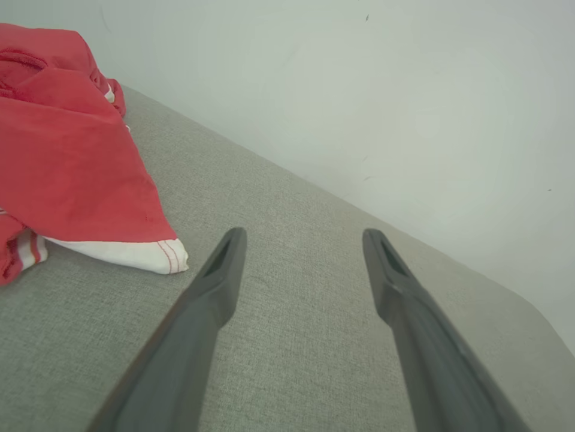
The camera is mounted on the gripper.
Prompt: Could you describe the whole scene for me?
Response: Two dark gripper fingers reach over a flat grey-green surface with a pale wall behind it. A crumpled red cloth item with white trim lies at the left side. The rest of the surface is empty.

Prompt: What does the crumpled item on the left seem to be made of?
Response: Soft fabric

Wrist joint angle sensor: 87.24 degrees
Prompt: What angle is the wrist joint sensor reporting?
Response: 87.24 degrees

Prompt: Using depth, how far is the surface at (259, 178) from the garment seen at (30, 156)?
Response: ~245 mm

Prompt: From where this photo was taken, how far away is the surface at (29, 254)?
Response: ~170 mm

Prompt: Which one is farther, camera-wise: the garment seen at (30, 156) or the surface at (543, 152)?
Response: the surface at (543, 152)

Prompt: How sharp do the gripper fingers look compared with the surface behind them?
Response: The fingers look blurrier

